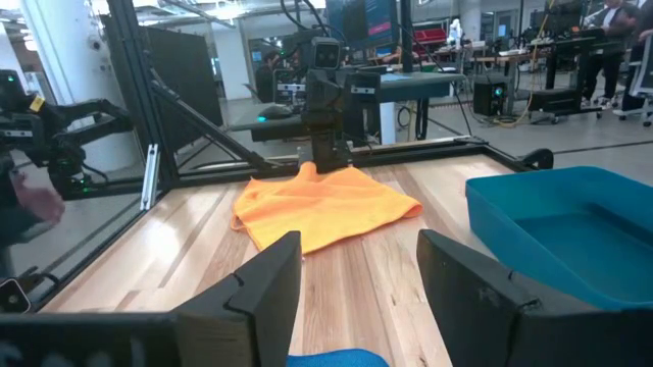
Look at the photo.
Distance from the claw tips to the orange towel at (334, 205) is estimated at 43.3 cm.
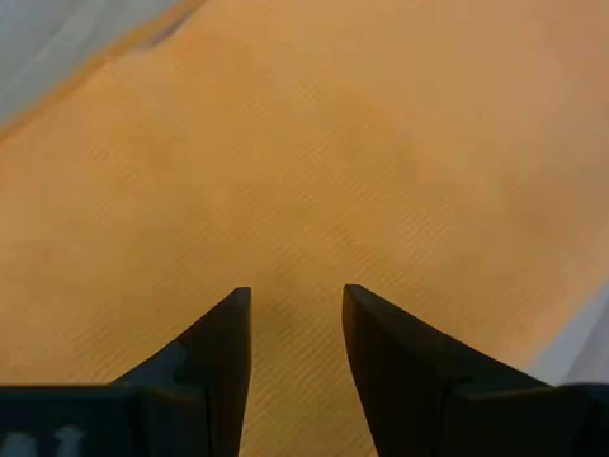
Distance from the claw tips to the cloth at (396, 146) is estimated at 6.7 cm.
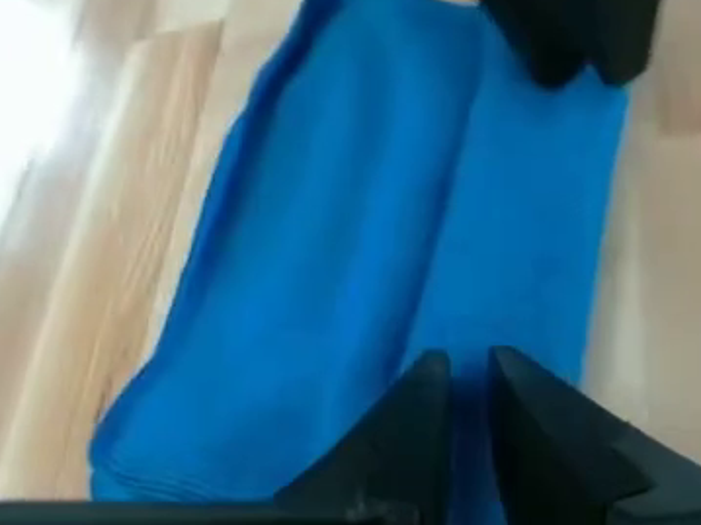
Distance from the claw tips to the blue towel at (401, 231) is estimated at 4.7 cm.
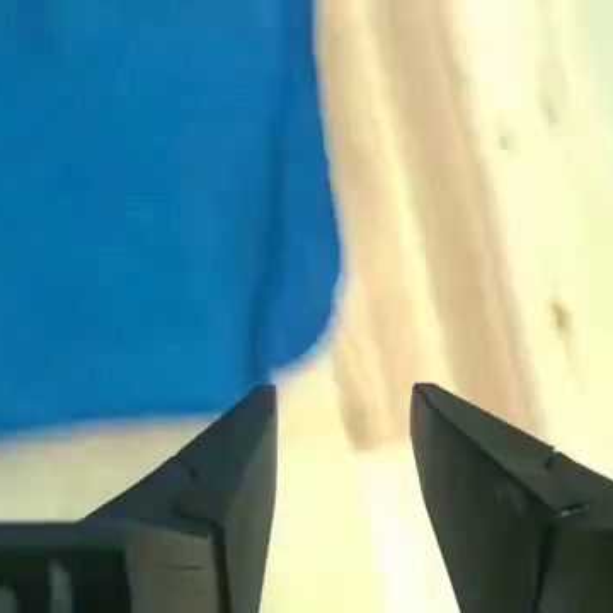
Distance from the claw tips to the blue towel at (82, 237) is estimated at 9.9 cm.
